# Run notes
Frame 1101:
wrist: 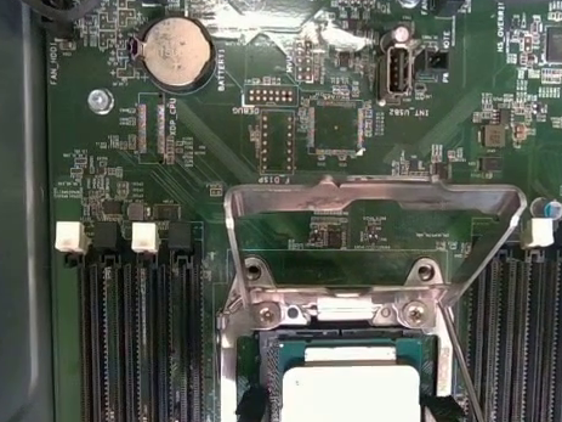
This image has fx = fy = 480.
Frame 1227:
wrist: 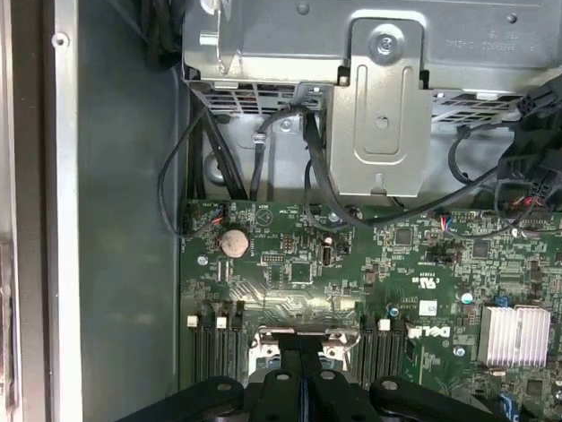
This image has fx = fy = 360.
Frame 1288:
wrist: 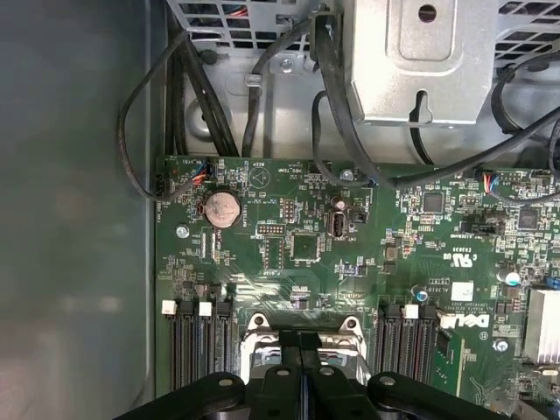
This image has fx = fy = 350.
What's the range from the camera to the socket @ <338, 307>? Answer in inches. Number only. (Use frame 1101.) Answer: 5.8
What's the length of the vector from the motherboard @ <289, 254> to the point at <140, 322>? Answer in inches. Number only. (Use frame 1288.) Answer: 3.7
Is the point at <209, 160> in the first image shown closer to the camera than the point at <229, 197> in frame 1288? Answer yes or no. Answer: Yes
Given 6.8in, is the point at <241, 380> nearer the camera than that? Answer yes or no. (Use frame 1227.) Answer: No
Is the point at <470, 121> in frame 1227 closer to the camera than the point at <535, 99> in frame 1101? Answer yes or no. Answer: No
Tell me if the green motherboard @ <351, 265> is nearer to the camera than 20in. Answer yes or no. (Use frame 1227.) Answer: Yes
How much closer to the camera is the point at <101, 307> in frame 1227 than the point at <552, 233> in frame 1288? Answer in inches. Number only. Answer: 2.8
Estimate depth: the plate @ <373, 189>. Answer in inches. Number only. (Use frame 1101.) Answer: 3.7
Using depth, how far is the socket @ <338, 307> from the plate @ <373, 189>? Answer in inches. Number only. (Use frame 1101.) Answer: 2.5
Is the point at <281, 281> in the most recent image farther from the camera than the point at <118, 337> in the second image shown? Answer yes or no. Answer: Yes
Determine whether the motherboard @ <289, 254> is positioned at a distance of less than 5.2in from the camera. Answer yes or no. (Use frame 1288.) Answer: No
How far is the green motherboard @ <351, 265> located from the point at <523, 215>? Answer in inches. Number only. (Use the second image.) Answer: 4.9
